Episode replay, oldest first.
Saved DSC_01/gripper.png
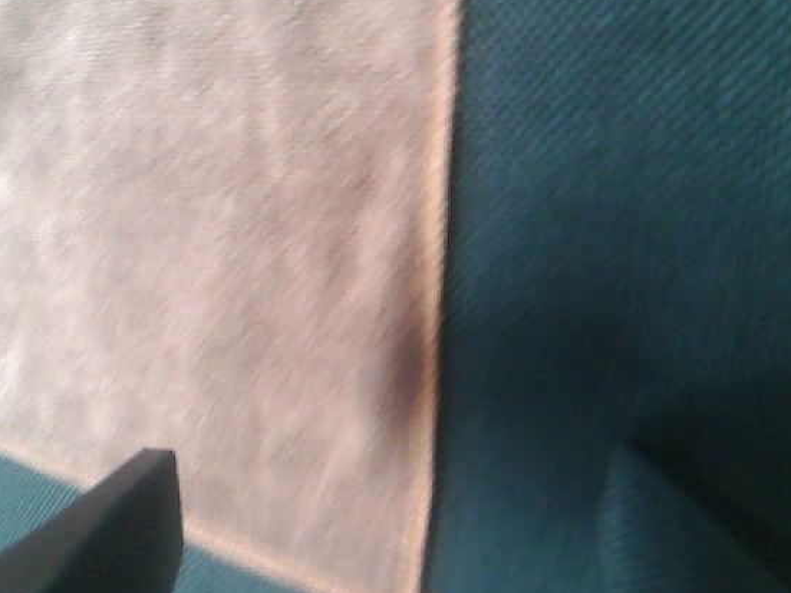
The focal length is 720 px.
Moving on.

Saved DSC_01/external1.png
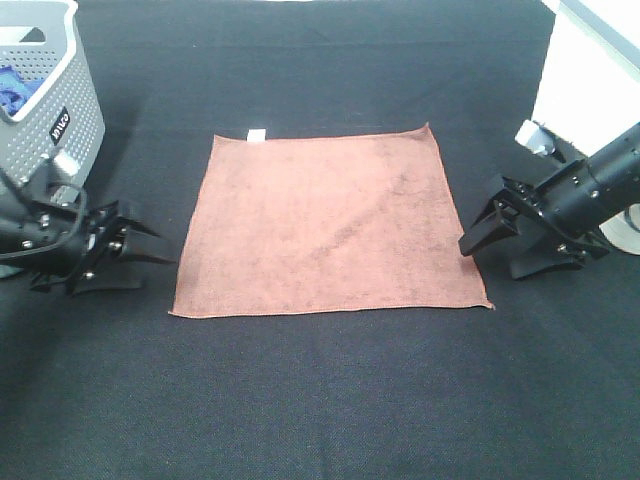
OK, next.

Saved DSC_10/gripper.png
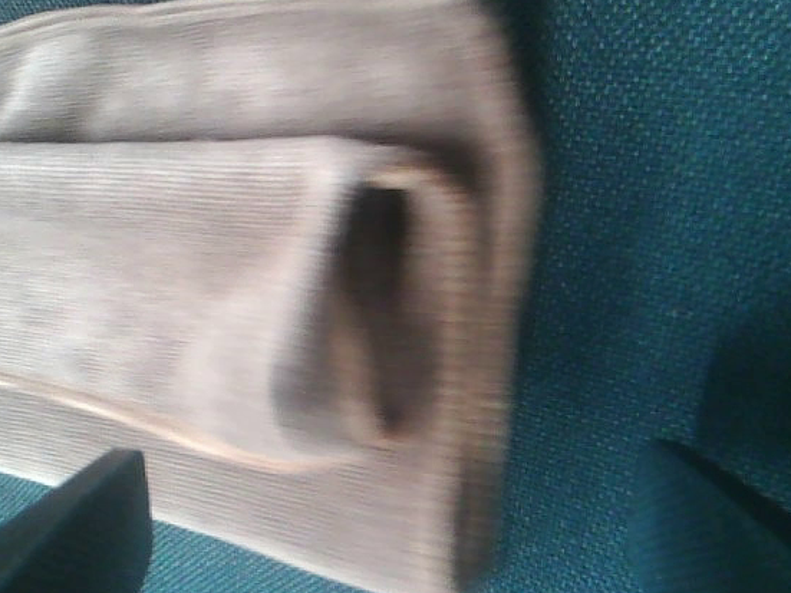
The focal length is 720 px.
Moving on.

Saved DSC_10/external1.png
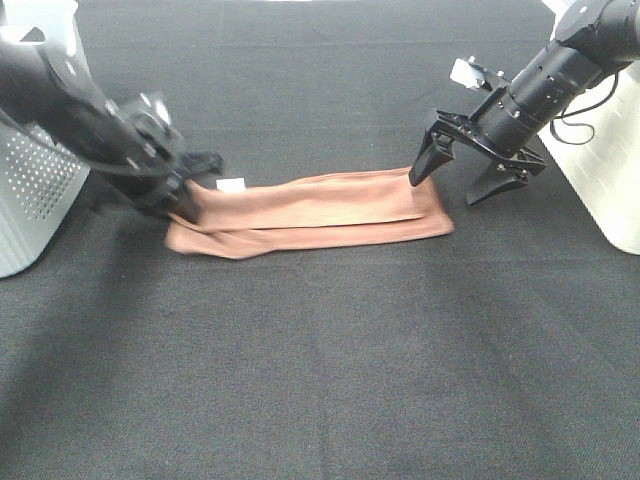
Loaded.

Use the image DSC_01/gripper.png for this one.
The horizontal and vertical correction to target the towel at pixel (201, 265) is 1.7 inches to the left and 0.8 inches up.
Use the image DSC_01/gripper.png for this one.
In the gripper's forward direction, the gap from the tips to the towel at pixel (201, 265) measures 2.6 inches.
